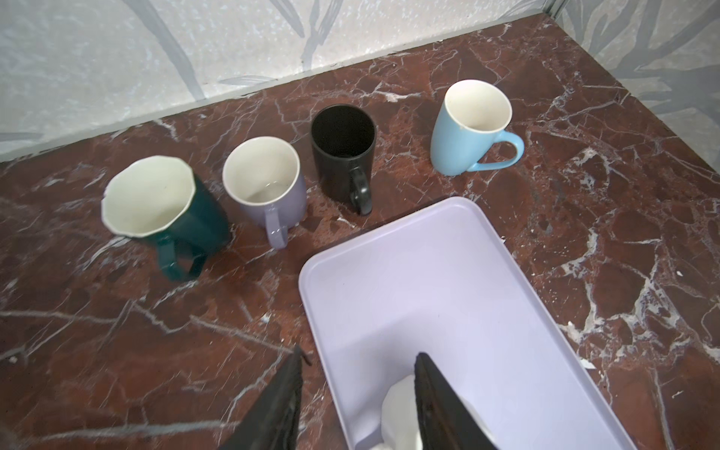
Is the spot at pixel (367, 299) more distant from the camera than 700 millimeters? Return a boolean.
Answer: false
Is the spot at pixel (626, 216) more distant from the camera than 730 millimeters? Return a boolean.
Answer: false
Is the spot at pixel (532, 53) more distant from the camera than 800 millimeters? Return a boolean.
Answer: false
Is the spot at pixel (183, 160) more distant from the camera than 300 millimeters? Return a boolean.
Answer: true
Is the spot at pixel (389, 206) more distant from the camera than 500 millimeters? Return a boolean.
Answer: false
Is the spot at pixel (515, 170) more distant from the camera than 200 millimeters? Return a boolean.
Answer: true
